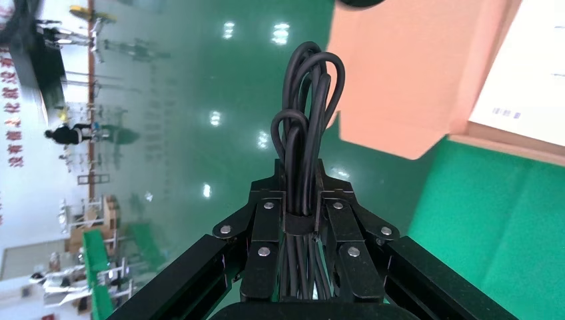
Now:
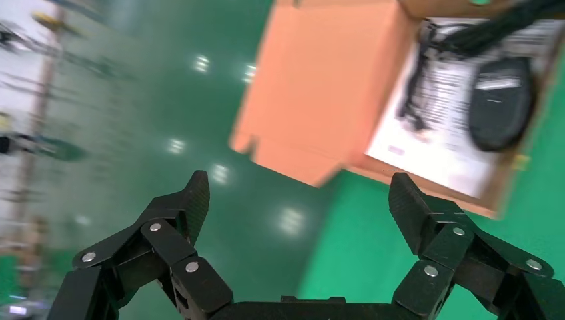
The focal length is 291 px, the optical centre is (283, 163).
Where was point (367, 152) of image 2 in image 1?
[470, 118]
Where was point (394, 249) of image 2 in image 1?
[511, 214]
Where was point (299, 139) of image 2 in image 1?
[390, 108]
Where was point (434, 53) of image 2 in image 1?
out of view
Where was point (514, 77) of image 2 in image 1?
out of view
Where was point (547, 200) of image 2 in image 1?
out of view
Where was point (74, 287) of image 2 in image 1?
on the gripper
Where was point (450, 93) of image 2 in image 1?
out of view
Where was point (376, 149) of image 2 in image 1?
[482, 110]
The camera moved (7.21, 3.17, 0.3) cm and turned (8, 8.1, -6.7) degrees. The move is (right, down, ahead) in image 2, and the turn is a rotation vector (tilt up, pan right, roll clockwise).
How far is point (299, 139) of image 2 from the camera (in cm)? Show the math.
Same point in image 1: (390, 108)
Lens distortion: small
With the camera's turn undone = (390, 108) rotated by (-8, -8.1, 6.7) degrees = (347, 160)
Disparity in x = 347 - 299 = 48 px
Pixels from centre = 347 - 283 = 64 px
Depth = (focal length × move right - pixels from centre × move ahead) / disparity = (291 × 7.21 - 64 × 0.3) / 48 = (2098.11 - 19.2) / 48 = 2078.91 / 48 = 43.3 cm
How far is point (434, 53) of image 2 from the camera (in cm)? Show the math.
Same point in image 1: out of view, so can't triangulate
Depth ≈ 35.8 cm
